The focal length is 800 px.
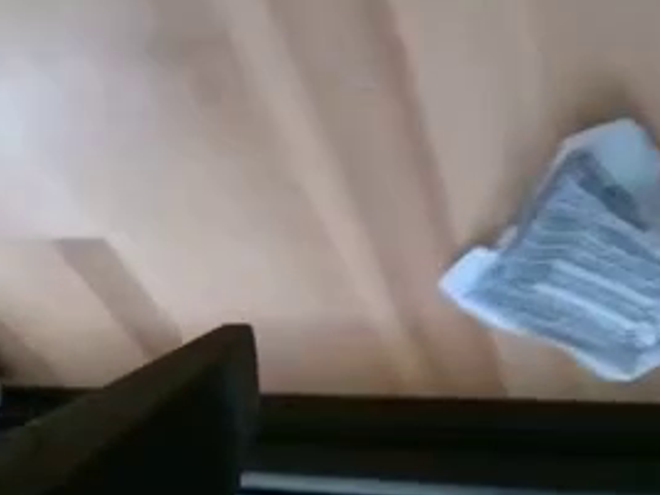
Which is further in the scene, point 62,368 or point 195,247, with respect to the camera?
point 62,368

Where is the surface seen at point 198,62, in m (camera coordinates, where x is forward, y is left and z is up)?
(0.122, 0.019, 0.027)

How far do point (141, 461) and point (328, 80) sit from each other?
61mm

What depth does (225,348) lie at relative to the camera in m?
0.101

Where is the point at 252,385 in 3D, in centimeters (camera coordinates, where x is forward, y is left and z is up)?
(10.8, 1.0, -1.8)

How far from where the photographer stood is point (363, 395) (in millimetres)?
182

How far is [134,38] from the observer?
4.81 inches

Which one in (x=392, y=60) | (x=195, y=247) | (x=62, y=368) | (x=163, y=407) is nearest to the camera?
(x=163, y=407)

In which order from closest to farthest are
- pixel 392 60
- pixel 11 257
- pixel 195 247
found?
pixel 392 60, pixel 195 247, pixel 11 257

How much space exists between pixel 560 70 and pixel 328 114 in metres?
0.036

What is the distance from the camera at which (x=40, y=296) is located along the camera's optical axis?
186mm

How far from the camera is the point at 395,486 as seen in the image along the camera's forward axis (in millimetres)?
168

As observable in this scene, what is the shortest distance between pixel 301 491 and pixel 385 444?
0.022 meters

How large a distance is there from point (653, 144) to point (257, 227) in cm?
7.2

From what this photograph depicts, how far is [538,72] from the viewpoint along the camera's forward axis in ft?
0.344

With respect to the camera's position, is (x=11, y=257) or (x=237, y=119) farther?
(x=11, y=257)

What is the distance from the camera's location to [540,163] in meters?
0.116

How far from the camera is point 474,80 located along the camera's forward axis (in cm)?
10.9

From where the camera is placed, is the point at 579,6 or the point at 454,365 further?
the point at 454,365

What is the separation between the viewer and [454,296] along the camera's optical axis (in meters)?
0.143

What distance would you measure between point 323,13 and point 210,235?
57mm

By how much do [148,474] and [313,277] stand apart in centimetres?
7.6

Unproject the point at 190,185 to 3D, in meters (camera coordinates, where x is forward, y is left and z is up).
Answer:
(0.144, 0.023, 0.011)
